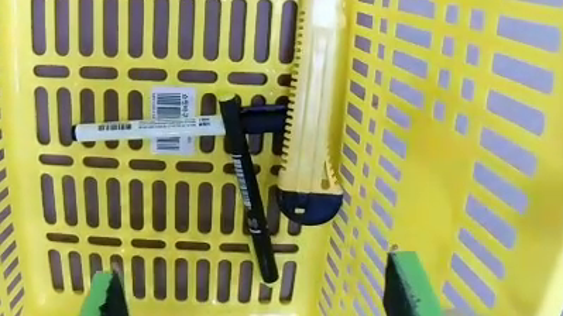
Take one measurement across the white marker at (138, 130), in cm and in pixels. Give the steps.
Actual size ~ 8.4 cm
Edge pixels: (73, 134), (221, 125)
Apparent size = sqrt((221 - 73)**2 + (134 - 125)**2) = 148 px
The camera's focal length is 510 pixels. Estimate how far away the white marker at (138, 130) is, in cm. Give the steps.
Depth = focal length * actual size / apparent size = 510 * 8.4 / 148 = 28.9 cm
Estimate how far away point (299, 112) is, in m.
0.26
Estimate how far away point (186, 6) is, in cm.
27.0
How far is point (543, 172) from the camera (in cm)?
12.3
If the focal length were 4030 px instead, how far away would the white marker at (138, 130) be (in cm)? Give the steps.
Depth = focal length * actual size / apparent size = 4030 * 8.4 / 148 = 228.7 cm
